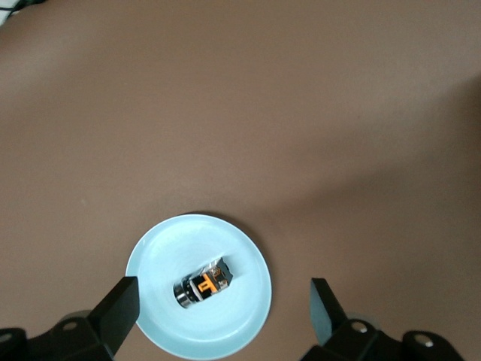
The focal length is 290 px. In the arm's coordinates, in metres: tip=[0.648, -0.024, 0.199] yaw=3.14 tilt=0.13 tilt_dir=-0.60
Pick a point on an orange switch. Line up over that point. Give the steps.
Orange switch: at (202, 286)
Where the gripper would land: (251, 230)
Offset right in the image ≈ -0.057 m
Offset up in the image ≈ -0.060 m
Image right, in the arm's axes = (cos(yaw), sin(yaw)) = (cos(3.14), sin(3.14)) = (-1.000, 0.002)
Image up, in the arm's axes = (-sin(yaw), cos(yaw)) = (-0.002, -1.000)
Move = offset right × image right + offset up × image up = -0.057 × (-1.000, 0.002) + (-0.060) × (-0.002, -1.000) = (0.057, 0.060) m
Goal = tip + move = (0.648, -0.024) + (0.057, 0.060) = (0.705, 0.036) m
Distance to move = √(0.057² + 0.060²) = 0.083 m
Lined up before moving (within 0.02 m)? 0.083 ≥ 0.02, so no
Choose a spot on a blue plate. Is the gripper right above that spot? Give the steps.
Blue plate: at (248, 320)
Where the gripper would land: (251, 230)
Offset right in the image ≈ -0.006 m
Offset up in the image ≈ -0.113 m
Image right, in the arm's axes = (cos(yaw), sin(yaw)) = (cos(3.14), sin(3.14)) = (-1.000, 0.002)
Image up, in the arm's axes = (-sin(yaw), cos(yaw)) = (-0.002, -1.000)
Move = offset right × image right + offset up × image up = -0.006 × (-1.000, 0.002) + (-0.113) × (-0.002, -1.000) = (0.006, 0.113) m
Goal = tip + move = (0.648, -0.024) + (0.006, 0.113) = (0.654, 0.089) m
Distance to move = √(0.006² + 0.113²) = 0.113 m
Lined up (within 0.02 m)? 0.113 ≥ 0.02, so no
